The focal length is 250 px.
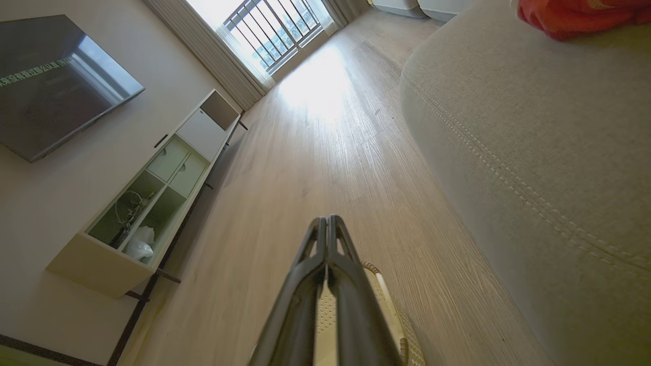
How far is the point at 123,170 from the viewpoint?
1.643 m

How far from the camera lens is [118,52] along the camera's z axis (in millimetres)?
2091

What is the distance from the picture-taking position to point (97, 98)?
65.00 inches

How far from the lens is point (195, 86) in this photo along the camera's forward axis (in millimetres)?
2771

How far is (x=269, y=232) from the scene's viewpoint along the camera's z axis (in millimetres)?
1053

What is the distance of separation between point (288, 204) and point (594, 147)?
1.015m

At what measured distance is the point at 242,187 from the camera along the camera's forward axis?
161.2 centimetres

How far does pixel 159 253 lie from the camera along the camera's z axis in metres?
1.250

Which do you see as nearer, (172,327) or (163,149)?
(172,327)

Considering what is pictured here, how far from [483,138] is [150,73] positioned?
2.877m

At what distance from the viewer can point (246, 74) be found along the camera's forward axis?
3.194 m

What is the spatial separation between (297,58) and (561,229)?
3.544 metres

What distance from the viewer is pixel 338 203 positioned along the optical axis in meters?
0.885

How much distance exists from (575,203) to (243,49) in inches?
146.19

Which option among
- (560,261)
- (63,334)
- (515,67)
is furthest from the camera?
(63,334)

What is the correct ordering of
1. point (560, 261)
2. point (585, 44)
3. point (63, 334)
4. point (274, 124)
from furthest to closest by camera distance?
point (274, 124) → point (63, 334) → point (585, 44) → point (560, 261)

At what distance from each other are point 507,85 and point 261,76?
11.409 feet

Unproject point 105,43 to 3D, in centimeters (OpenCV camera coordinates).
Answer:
(-184.1, -116.3, 202.2)

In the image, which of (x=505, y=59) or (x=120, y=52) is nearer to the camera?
(x=505, y=59)

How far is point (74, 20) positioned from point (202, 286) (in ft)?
7.832

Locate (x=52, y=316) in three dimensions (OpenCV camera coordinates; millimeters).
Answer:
(-1225, 607, 1059)

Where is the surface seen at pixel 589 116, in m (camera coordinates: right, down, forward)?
(0.181, -0.045, 0.164)

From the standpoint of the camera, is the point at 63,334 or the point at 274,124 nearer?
the point at 63,334
